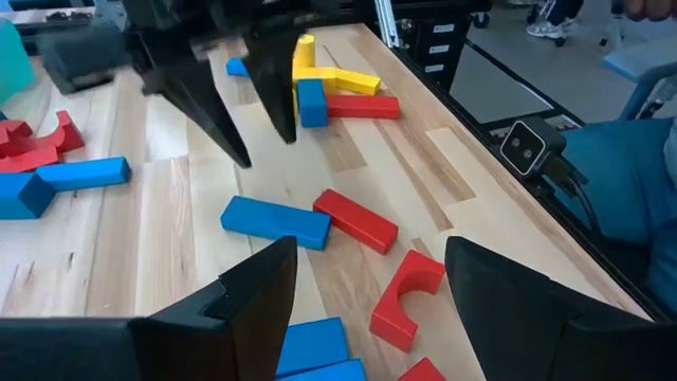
Measured sideways from the fingers, the position of the long blue block seen at 26,194 is 277 mm to the left.
Along the tool axis, the long blue block seen at 26,194 sits beyond the tool tip by 171 mm.
Measured along the approach axis, the fingertips are short of the red block seen at 355,220 by 171 mm.
